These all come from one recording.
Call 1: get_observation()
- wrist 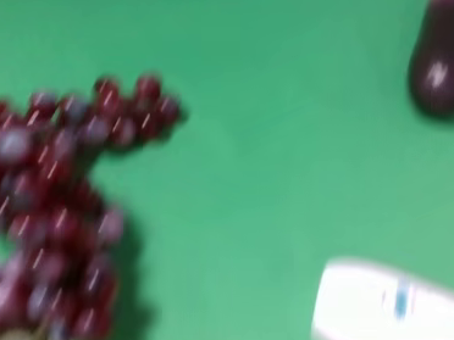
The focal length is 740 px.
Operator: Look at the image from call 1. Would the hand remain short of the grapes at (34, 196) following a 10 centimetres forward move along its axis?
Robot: yes
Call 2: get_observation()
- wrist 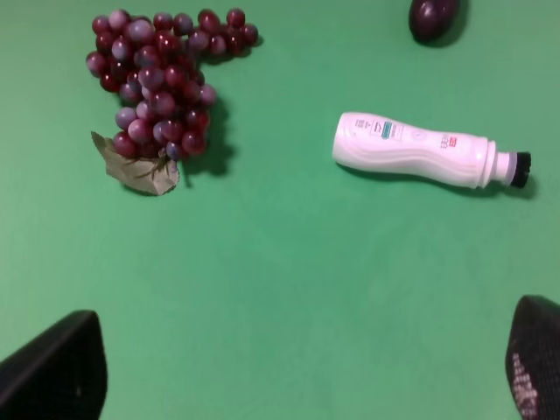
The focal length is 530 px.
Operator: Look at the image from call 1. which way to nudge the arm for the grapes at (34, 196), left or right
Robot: left
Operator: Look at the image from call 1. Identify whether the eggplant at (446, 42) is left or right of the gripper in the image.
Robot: right
